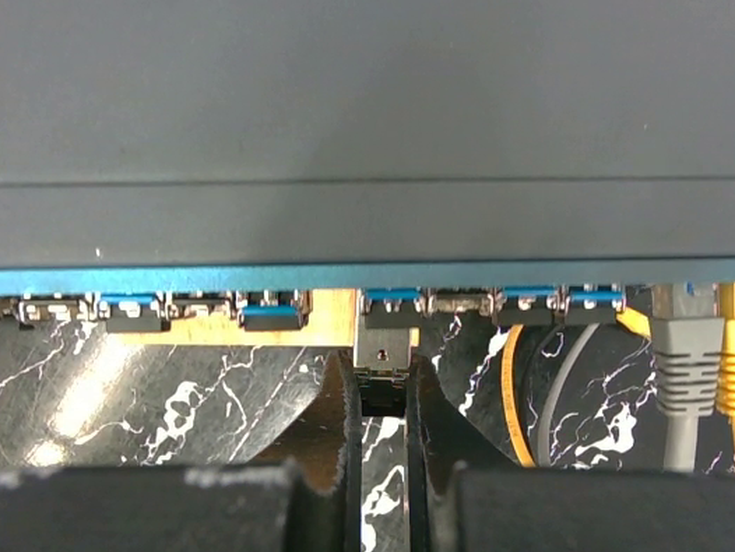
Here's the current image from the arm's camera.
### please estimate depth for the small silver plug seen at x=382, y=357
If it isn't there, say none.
About 13.1 cm.

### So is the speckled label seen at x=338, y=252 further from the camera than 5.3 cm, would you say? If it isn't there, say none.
none

